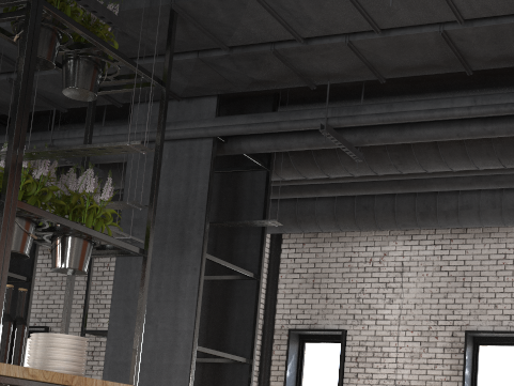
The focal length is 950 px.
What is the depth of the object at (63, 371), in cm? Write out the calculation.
Endpoints: (25, 368), (83, 366)
True size: about 34.5 cm
Apparent size = sqrt((83 - 25)^2 + (368 - 366)^2) = 58 px
Depth = focal length * true size / apparent size = 950 * 34.5 / 58 = 565.1 cm
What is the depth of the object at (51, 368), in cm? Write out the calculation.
Endpoints: (24, 365), (85, 367)
True size: about 36.4 cm
Apparent size = sqrt((85 - 24)^2 + (367 - 365)^2) = 61 px
Depth = focal length * true size / apparent size = 950 * 36.4 / 61 = 566.9 cm
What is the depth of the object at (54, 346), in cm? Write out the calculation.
Endpoints: (28, 346), (87, 345)
True size: about 35.0 cm
Apparent size = sqrt((87 - 28)^2 + (346 - 345)^2) = 59 px
Depth = focal length * true size / apparent size = 950 * 35.0 / 59 = 563.6 cm
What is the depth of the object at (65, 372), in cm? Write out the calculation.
Endpoints: (46, 371), (83, 372)
True size: about 22.1 cm
Apparent size = sqrt((83 - 46)^2 + (372 - 371)^2) = 37 px
Depth = focal length * true size / apparent size = 950 * 22.1 / 37 = 567.4 cm
